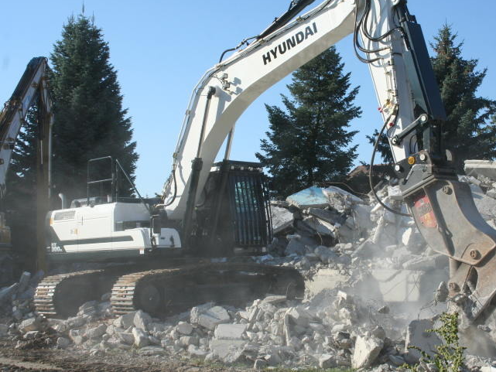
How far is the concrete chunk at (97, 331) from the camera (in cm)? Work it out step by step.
Edge pixels: (84, 335), (106, 326)
Real size ≈ 32.9 cm
Size in the image = √((106 − 84)² + (335 − 326)²) = 24 px
Focal length ≈ 590 px
Distance = focal length × real size / size in the image = 590 × 32.9 / 24 = 808.8 cm
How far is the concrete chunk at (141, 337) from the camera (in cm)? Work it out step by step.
Edge pixels: (139, 327), (139, 348)
Real size ≈ 26.1 cm
Size in the image = 348 − 327 = 21 px
Distance = focal length × real size / size in the image = 590 × 26.1 / 21 = 733.3 cm
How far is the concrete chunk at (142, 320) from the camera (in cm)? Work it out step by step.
Edge pixels: (133, 317), (151, 327)
Real size ≈ 28.6 cm
Size in the image = √((151 − 133)² + (327 − 317)²) = 21 px
Distance = focal length × real size / size in the image = 590 × 28.6 / 21 = 803.5 cm
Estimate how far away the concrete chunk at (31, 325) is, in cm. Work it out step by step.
Edge pixels: (18, 326), (40, 323)
Real size ≈ 34.2 cm
Size in the image = √((40 − 18)² + (326 − 323)²) = 22 px
Distance = focal length × real size / size in the image = 590 × 34.2 / 22 = 917.2 cm
